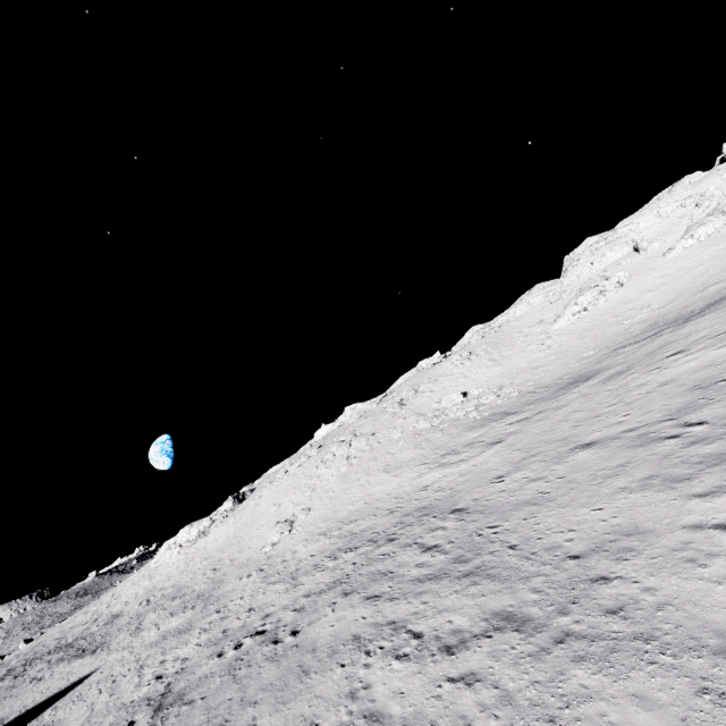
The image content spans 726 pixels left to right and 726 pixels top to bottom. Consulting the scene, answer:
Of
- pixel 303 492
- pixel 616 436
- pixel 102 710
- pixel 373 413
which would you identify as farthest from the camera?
pixel 373 413

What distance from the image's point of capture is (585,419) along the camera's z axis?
19.5 m

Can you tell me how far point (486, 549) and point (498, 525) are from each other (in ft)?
4.67

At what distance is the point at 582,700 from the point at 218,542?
41.3 meters

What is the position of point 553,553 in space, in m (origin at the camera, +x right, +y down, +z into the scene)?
(5.77, 5.77, 11.02)

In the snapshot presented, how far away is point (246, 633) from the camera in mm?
17516

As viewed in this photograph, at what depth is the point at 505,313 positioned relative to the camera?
66.8m

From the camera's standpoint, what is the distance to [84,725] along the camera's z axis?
17641 mm

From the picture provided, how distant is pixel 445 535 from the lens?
1568cm

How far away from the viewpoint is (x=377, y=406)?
5300 centimetres

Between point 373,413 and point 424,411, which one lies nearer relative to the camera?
point 424,411

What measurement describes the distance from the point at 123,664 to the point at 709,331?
41624mm

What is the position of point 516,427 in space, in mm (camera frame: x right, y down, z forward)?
(10771, 4491, 25438)

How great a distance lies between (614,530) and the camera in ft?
34.9

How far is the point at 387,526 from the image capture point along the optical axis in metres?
20.9

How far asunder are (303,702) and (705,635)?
9.90 m

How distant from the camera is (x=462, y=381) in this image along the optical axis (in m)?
45.1

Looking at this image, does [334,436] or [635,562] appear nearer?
[635,562]

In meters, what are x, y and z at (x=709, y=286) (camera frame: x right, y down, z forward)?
(31.45, -6.95, 32.94)

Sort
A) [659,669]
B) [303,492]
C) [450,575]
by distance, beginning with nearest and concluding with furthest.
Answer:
[659,669]
[450,575]
[303,492]

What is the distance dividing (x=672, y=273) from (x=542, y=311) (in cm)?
1595

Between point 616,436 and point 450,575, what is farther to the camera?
point 616,436

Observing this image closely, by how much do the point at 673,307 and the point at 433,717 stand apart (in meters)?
39.5
